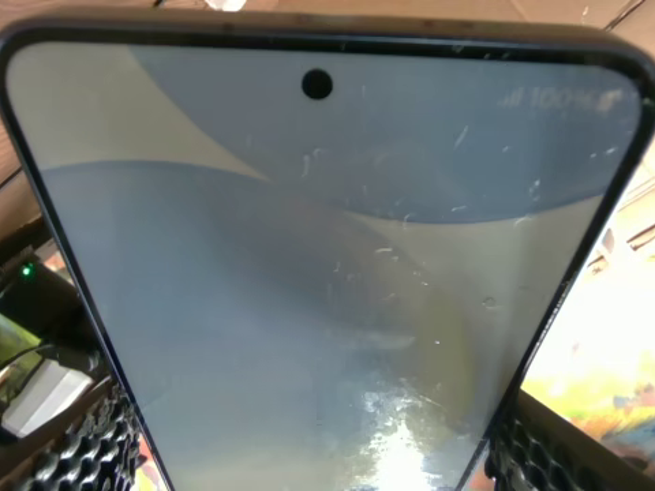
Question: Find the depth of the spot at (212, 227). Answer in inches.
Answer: 2.6in

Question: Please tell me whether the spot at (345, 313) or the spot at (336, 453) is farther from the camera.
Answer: the spot at (336, 453)

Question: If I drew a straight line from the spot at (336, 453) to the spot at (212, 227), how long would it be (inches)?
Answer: 2.4in

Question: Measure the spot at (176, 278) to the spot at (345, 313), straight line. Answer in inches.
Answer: 1.1in

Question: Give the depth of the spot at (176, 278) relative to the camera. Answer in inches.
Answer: 2.8in

